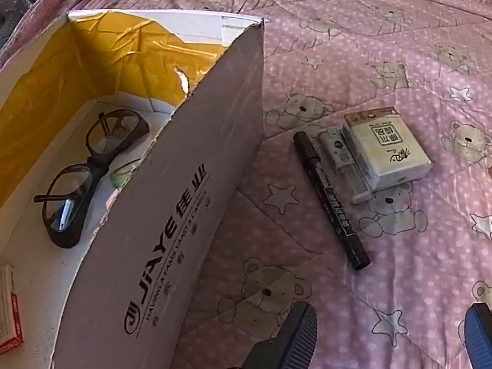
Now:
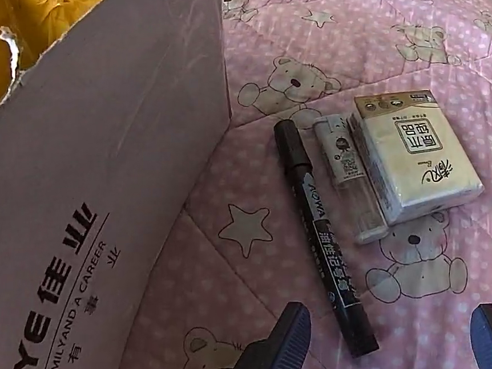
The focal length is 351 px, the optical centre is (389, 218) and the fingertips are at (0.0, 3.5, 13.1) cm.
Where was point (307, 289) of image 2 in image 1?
[323, 230]
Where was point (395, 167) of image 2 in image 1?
[372, 154]
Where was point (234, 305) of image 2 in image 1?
[276, 242]
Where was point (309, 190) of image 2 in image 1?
[320, 172]
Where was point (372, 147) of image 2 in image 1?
[357, 144]
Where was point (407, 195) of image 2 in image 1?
[380, 170]
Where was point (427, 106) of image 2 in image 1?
[392, 116]
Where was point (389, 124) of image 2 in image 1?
[367, 129]
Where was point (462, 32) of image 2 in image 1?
[419, 63]
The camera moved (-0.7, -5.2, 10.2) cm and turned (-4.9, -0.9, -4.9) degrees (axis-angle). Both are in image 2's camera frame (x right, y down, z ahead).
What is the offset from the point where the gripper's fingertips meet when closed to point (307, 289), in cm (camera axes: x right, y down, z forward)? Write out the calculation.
Same point in image 1: (323, 230)
Lens distortion: small
Corrected for the turn = (323, 230) rotated by (4.9, 0.9, 4.9) degrees = (329, 195)
Parallax in y = 195 - 289 = -94 px
Pixels from centre = 195 - 218 = -23 px
Depth = (focal length × move down - pixels from centre × move ahead) / parallax = (351 × (-5.2) - (-23) × 10.2) / (-94) = (-1825.2 - (-234.6)) / (-94) = -1590.6 / (-94) = 16.9 cm
Right of the camera = (x - centre x) × depth / focal length = (307 - 389) × 16.9 / 351 = -3.9 cm
Down from the camera = (y - centre y) × depth / focal length = (289 - 218) × 16.9 / 351 = 3.4 cm
Offset = (right, down, depth) - fingertips = (-3.9, 3.4, 16.9) - (0.0, 3.5, 13.1) = (-3.9, -0.1, 3.8) cm
If I closed now, would that point be between the fingertips? no
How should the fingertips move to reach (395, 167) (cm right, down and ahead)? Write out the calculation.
Same point in image 1: (372, 154)
Lens distortion: small
Corrected for the turn = (372, 154) rotated by (4.9, 0.9, 4.9) degrees = (384, 121)
Parallax in y = 121 - 167 = -46 px
Pixels from centre = 121 - 218 = -97 px
Depth = (focal length × move down - pixels from centre × move ahead) / parallax = (351 × (-5.2) - (-97) × 10.2) / (-46) = (-1825.2 - (-989.4)) / (-46) = -835.8 / (-46) = 18.2 cm
Right of the camera = (x - centre x) × depth / focal length = (395 - 389) × 18.2 / 351 = 0.3 cm
Down from the camera = (y - centre y) × depth / focal length = (167 - 218) × 18.2 / 351 = -2.6 cm
Offset = (right, down, depth) - fingertips = (0.3, -2.6, 18.2) - (0.0, 3.5, 13.1) = (0.3, -6.1, 5.1) cm
If I closed now, would that point be between the fingertips? no
